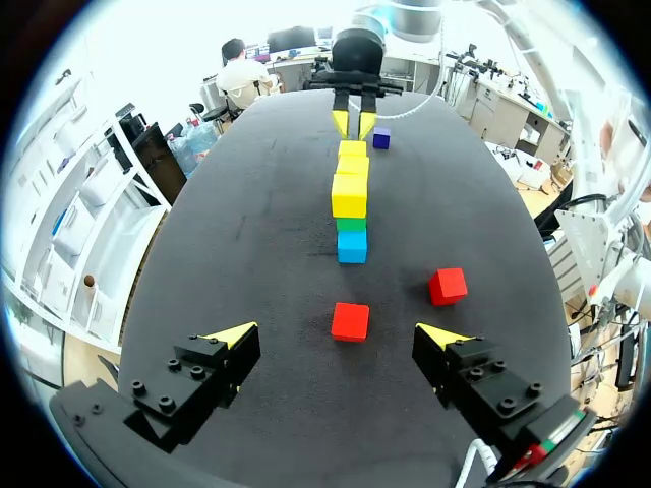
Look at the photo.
(1) Depth reading at pixel 285,168? Answer in cm. Just the number.
Solution: 34.7
(2) What distance separates pixel 411,264 from the camera? Answer in cm. Just the number.
Solution: 23.9
(3) Check: pixel 424,145 nearer than 30 centimeters to camera?
Solution: no
(4) How far from pixel 377,80 is pixel 424,145? Answer in cm. Just the number.
Solution: 19.1
(5) What's the distance from my viewpoint to pixel 203,124? Answer in cm. Just the number.
Solution: 145.2
(6) Please report the distance between the lens and pixel 288,321. Answer in cm. Just the number.
Solution: 20.9
(7) Please determine how far apart pixel 486,259 and pixel 288,321 are. Answer in cm. Just the number.
Solution: 25.9
(8) Estimate how far from the lens pixel 486,259 is. Answer in cm. Just the number.
Solution: 23.5
